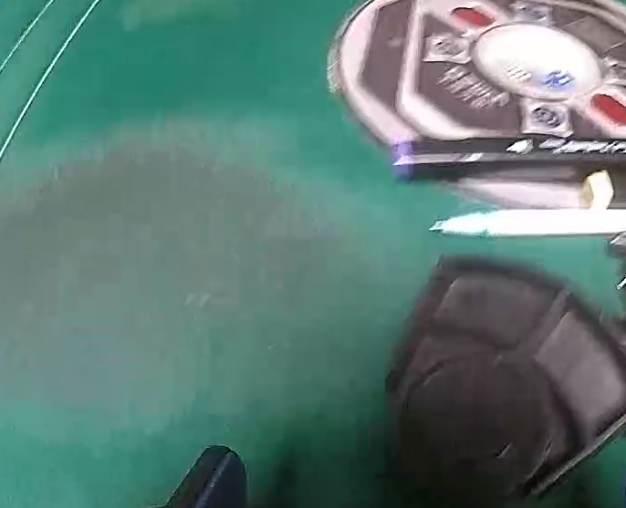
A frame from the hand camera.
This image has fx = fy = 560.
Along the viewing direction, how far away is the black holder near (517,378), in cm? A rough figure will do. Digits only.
15
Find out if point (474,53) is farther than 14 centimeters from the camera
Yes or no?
Yes
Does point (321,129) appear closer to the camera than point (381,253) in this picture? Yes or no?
No
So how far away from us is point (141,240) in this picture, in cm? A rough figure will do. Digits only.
20
